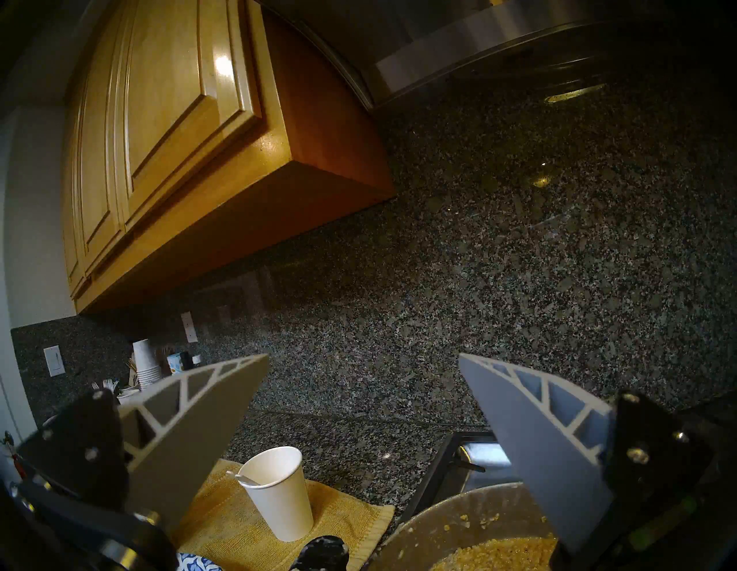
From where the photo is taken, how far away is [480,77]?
1.306 feet

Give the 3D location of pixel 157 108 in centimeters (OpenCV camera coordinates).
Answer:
(-32.3, -27.3, 37.1)

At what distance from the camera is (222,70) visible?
28.6 cm

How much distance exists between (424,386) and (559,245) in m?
0.35

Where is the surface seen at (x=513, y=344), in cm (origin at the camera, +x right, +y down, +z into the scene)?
(25.2, 10.4, 45.3)

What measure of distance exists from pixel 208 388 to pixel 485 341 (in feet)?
1.58

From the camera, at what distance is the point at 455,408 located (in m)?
0.52

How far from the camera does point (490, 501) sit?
0.19 m

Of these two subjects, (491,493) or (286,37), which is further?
(286,37)

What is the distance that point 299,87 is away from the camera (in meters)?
0.31

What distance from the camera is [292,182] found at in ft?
1.11

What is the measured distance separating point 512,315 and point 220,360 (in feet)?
2.85

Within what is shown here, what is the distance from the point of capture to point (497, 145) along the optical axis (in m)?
0.42

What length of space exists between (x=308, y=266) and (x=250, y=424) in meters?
0.48

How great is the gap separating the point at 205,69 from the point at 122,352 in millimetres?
1277

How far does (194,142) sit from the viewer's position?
328 mm

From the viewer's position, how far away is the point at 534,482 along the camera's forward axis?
0.06 m

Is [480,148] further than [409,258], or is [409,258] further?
[409,258]

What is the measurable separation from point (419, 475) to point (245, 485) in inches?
10.28

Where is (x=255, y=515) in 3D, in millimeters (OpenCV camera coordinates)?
(-169, 363, 380)

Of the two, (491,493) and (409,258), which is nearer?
(491,493)

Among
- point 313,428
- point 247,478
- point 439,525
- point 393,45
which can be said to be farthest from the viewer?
point 313,428

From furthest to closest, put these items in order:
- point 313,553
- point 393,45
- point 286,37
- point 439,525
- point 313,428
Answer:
point 313,428 → point 393,45 → point 286,37 → point 439,525 → point 313,553
